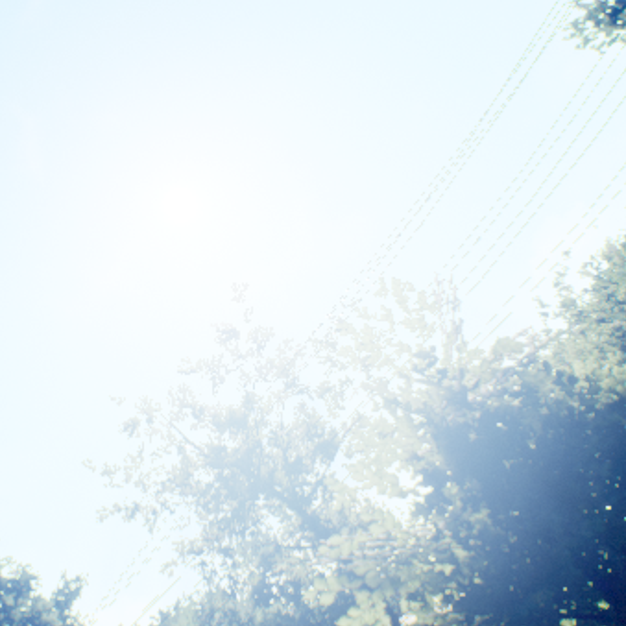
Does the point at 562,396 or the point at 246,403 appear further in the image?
the point at 246,403

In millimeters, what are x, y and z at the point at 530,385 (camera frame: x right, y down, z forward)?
(1304, 442, 3881)

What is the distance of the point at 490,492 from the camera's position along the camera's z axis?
11.8 ft

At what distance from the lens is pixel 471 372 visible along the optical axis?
396 centimetres

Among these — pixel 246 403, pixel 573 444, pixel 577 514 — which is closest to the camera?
pixel 573 444

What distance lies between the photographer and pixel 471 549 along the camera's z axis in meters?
3.40

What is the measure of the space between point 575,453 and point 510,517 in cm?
67

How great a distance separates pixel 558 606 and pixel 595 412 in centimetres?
114

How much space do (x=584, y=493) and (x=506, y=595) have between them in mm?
721

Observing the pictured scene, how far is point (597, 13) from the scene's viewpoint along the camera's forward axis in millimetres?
48703

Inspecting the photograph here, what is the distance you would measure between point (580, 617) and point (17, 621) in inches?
1942

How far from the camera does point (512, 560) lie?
3572 mm

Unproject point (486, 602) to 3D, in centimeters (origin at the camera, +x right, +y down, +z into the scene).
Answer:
(92, 159, 343)

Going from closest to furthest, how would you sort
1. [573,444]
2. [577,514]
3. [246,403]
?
[573,444], [577,514], [246,403]

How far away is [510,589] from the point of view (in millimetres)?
3561

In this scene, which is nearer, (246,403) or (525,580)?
(525,580)

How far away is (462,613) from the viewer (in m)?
3.62

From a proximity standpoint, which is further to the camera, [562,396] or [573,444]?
[562,396]

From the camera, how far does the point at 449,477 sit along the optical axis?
3.63 meters

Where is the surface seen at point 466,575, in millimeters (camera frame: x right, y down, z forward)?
(871, 1551, 3688)

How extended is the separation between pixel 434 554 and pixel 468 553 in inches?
8.5

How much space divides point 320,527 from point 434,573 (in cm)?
3219

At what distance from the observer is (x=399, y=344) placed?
12.5 feet
